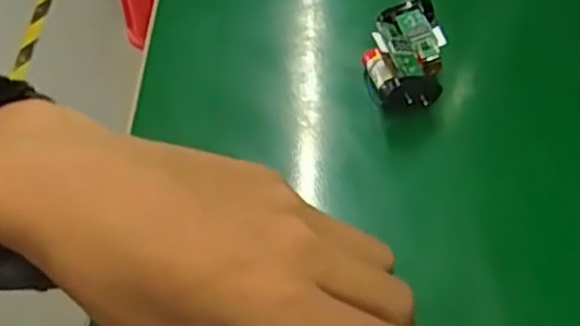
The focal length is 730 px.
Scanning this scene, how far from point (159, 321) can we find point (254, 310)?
1.39 inches

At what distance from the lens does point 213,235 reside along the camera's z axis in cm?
23.3

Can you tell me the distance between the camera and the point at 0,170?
237 mm

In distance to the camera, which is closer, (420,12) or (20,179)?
(20,179)

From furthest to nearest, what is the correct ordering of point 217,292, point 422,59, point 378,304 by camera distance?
point 422,59 → point 378,304 → point 217,292

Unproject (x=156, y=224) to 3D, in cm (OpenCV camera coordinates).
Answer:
(-4.2, 1.9, 22.8)

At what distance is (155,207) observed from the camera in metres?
0.232

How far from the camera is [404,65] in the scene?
386mm

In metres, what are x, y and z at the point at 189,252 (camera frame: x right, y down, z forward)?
(-0.031, 0.028, 0.226)

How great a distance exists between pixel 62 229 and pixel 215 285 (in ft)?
0.168

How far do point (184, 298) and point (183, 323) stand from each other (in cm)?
2.0

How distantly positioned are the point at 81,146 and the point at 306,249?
0.266 ft

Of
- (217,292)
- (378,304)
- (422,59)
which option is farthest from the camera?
(422,59)

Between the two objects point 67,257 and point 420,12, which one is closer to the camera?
point 67,257

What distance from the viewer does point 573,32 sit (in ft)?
2.372

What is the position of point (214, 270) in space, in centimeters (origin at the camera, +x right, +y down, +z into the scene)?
(-2.3, 3.3, 22.5)

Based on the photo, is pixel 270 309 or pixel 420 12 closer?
pixel 270 309

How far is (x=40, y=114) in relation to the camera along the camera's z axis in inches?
9.93

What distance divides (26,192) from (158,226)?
0.043 metres

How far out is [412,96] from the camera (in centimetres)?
38.1

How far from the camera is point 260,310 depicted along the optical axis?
0.225 meters

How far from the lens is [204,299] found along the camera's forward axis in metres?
0.225

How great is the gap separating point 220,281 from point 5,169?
7.8 cm
